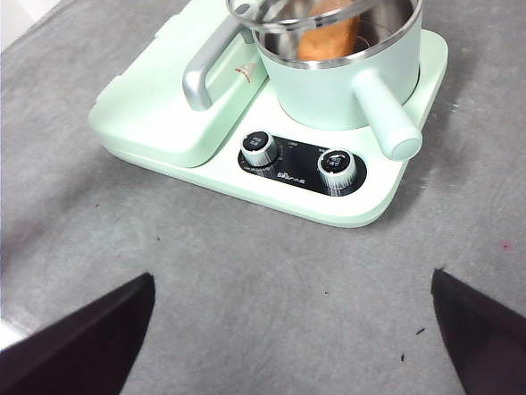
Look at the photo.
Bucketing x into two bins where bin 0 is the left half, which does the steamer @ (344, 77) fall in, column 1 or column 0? Column 1
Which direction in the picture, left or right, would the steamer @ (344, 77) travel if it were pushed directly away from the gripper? Right
